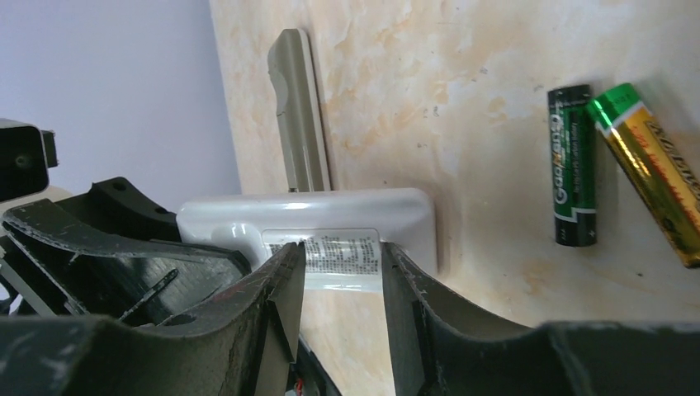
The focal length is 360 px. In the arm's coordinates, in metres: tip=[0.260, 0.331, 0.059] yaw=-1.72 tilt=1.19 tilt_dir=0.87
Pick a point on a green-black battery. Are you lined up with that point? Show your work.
Green-black battery: at (572, 132)
Going straight down, the gripper lands at: (368, 243)
Offset right in the image: about 0.063 m
Offset up in the image: about 0.057 m
Image right, in the arm's axes = (cos(yaw), sin(yaw)) = (cos(-1.72), sin(-1.72)) = (-0.149, -0.989)
Image up, in the arm's axes = (-sin(yaw), cos(yaw)) = (0.989, -0.149)
Move = offset right * image right + offset up * image up = 0.063 * (-0.149, -0.989) + 0.057 * (0.989, -0.149) = (0.047, -0.071) m
Target = tip + move = (0.260, 0.331) + (0.047, -0.071) = (0.307, 0.260) m
Length of the move = sqrt(0.047^2 + (-0.071)^2) = 0.085 m
Lined up (within 0.02 m)? 0.085 >= 0.02, so no
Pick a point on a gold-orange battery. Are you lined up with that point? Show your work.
Gold-orange battery: at (652, 162)
Going straight down, the gripper lands at: (368, 243)
Offset right in the image: about 0.082 m
Offset up in the image: about 0.053 m
Image right, in the arm's axes = (cos(yaw), sin(yaw)) = (cos(-1.72), sin(-1.72)) = (-0.149, -0.989)
Image up, in the arm's axes = (-sin(yaw), cos(yaw)) = (0.989, -0.149)
Move = offset right * image right + offset up * image up = 0.082 * (-0.149, -0.989) + 0.053 * (0.989, -0.149) = (0.040, -0.089) m
Target = tip + move = (0.260, 0.331) + (0.040, -0.089) = (0.300, 0.242) m
Length of the move = sqrt(0.040^2 + (-0.089)^2) = 0.098 m
Lined up (within 0.02 m)? 0.098 >= 0.02, so no
